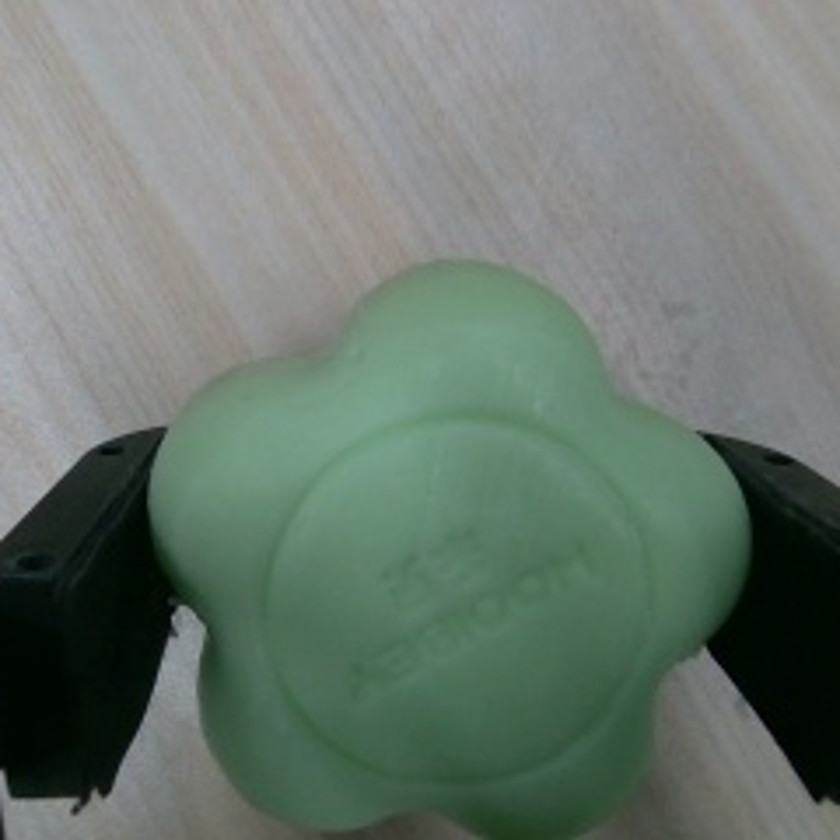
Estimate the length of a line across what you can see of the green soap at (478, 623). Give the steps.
Physical span: about 5.4 cm
Opposite edges: (229, 375), (635, 780)
Span in the image = sqrt((635 - 229)^2 + (780 - 375)^2) = 573 px
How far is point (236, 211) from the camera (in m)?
0.115
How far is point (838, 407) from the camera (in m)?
0.118
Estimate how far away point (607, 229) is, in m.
0.117
